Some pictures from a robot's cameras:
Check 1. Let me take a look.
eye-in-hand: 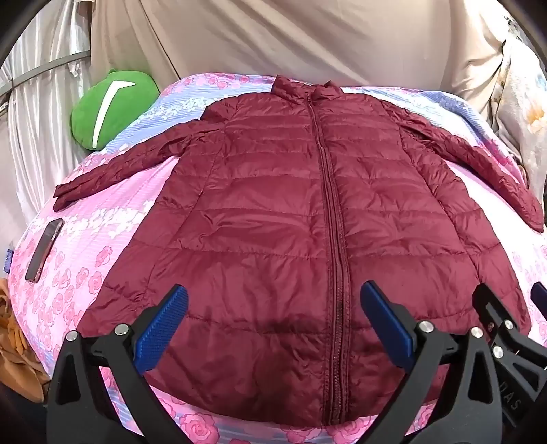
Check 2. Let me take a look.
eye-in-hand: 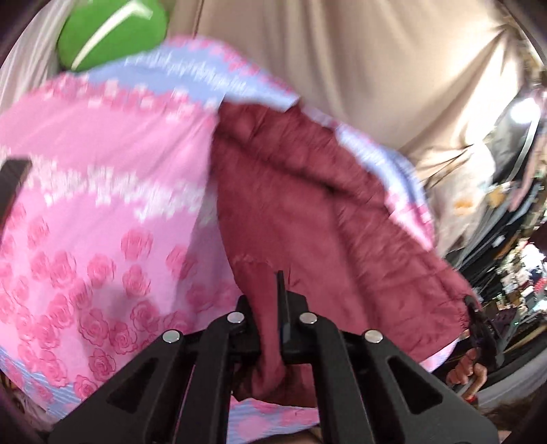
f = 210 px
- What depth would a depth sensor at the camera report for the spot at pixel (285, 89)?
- 24.4 in
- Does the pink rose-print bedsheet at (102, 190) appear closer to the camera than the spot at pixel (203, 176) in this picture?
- yes
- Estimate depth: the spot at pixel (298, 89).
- 24.1 in
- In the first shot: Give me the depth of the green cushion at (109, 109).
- 19.5 in
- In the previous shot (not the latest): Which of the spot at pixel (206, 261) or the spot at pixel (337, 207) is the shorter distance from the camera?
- the spot at pixel (206, 261)
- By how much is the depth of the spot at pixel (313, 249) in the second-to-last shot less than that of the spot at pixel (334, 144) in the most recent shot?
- 9.1 in
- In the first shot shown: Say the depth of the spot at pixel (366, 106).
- 16.7 in
